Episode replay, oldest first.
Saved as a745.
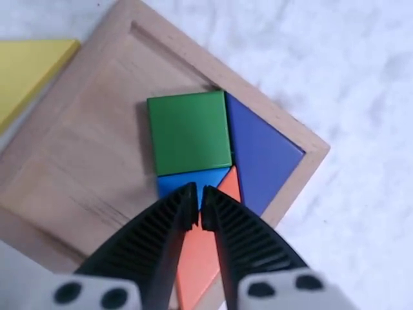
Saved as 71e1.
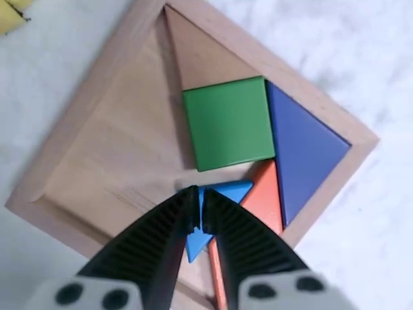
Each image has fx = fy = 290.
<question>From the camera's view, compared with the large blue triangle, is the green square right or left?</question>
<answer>left</answer>
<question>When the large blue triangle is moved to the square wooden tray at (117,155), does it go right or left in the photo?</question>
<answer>left</answer>
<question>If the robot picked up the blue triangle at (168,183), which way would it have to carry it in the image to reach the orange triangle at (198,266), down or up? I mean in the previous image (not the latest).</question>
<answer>down</answer>
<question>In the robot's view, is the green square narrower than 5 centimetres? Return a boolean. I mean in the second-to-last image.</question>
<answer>true</answer>
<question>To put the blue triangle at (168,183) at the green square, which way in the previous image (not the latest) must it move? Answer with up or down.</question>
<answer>up</answer>
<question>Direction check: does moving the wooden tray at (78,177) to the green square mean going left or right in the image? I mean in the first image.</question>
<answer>right</answer>
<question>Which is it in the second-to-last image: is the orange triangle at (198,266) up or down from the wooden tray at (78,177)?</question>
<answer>down</answer>
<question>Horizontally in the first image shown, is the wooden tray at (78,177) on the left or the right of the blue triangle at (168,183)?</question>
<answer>left</answer>
